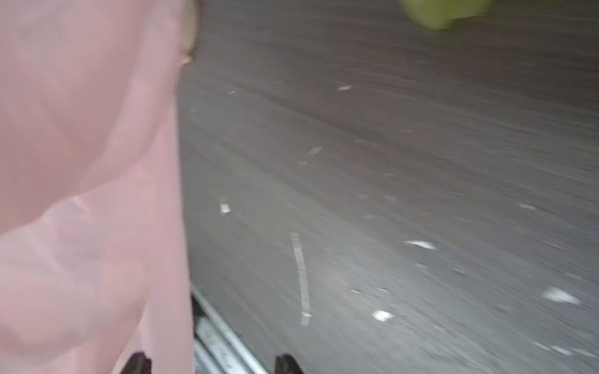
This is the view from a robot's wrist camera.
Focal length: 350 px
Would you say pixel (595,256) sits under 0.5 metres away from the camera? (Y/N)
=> Y
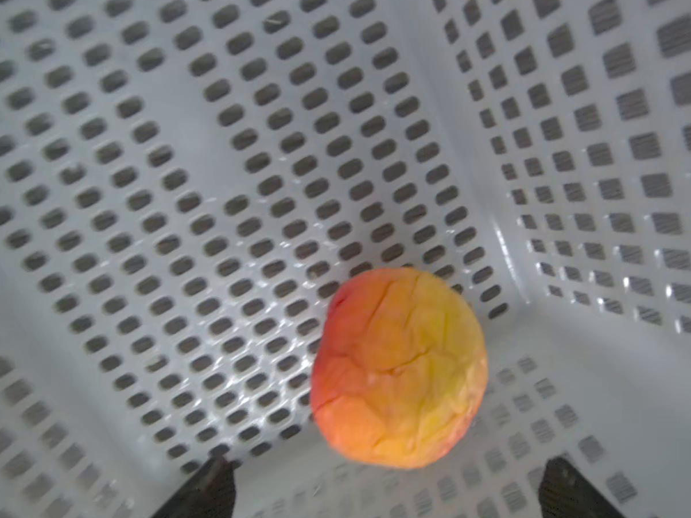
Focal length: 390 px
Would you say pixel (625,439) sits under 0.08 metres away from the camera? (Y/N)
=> N
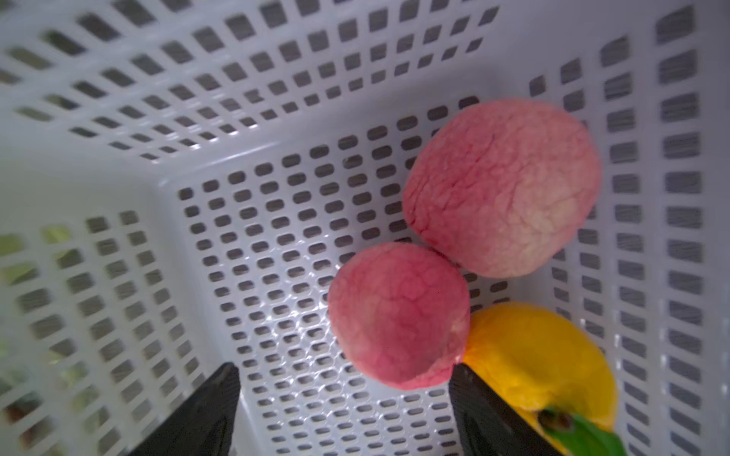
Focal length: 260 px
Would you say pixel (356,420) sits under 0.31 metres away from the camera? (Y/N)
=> Y
